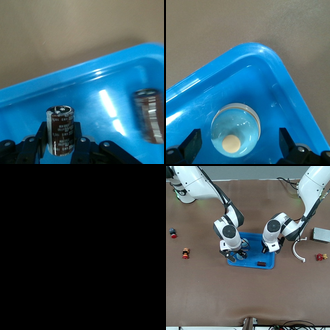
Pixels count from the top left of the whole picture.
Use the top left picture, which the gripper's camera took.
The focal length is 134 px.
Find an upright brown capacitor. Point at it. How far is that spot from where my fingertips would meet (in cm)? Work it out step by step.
Where the fingertips would meet: at (60, 134), depth ≈ 16.4 cm
Upright brown capacitor: at (60, 128), depth ≈ 13.3 cm
Forward = object depth - fingertip depth = 13.3 - 16.4 = -3.1 cm
Right of the fingertips ≈ 0.2 cm
Down from the fingertips ≈ -1.8 cm
Distance = sqrt(forward^2 + right^2 + down^2) = sqrt((-3.1)^2 + 0.2^2 + (-1.8)^2) = 3.6 cm
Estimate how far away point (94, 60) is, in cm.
13.4
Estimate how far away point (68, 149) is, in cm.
13.9
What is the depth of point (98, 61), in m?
0.134
